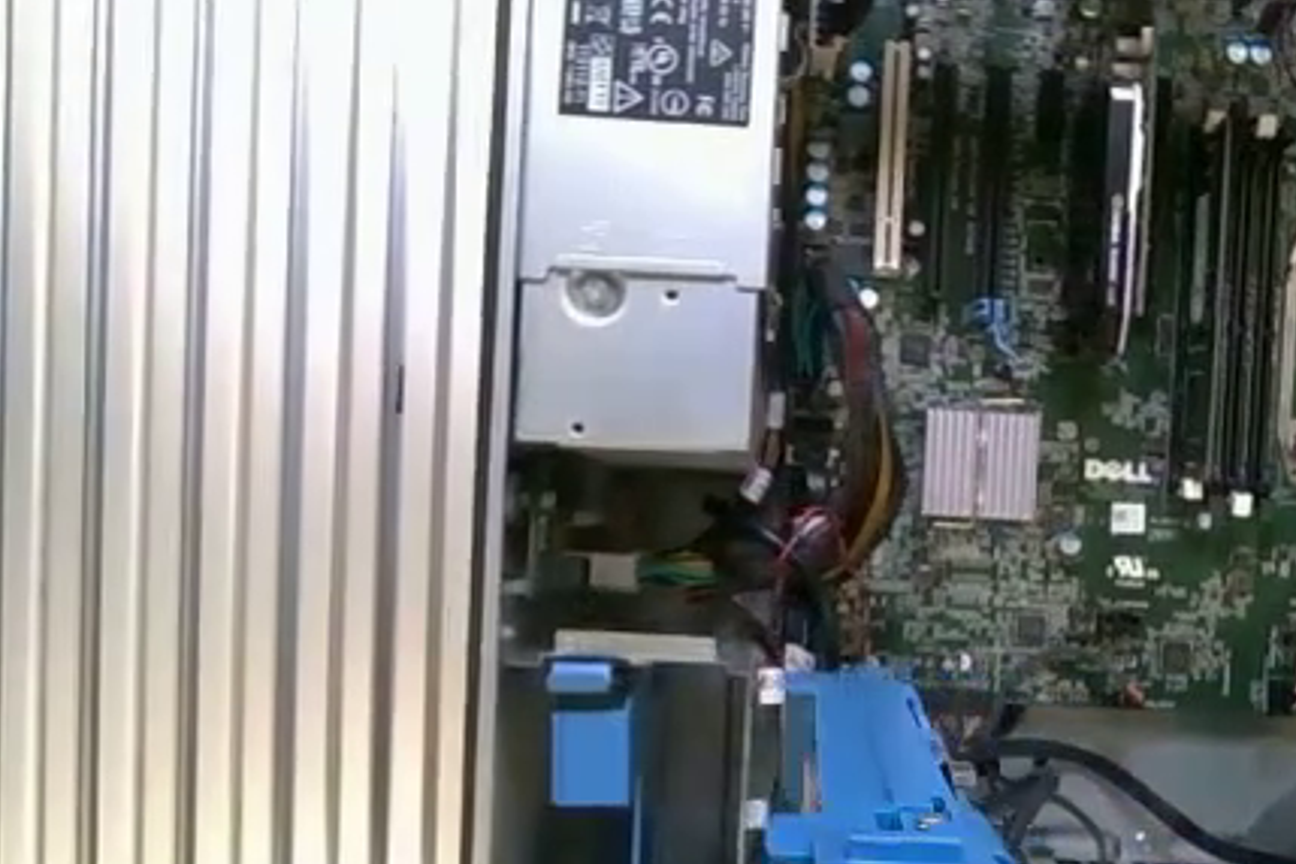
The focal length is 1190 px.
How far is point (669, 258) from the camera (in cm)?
31.2
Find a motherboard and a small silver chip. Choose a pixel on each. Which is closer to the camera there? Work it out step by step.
Motherboard: pixel (1119, 234), depth ≈ 38.8 cm
Small silver chip: pixel (983, 451), depth ≈ 45.5 cm
Depths: 38.8 < 45.5
Closer to the camera: motherboard
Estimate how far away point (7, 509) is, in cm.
48.0
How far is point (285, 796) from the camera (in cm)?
48.9
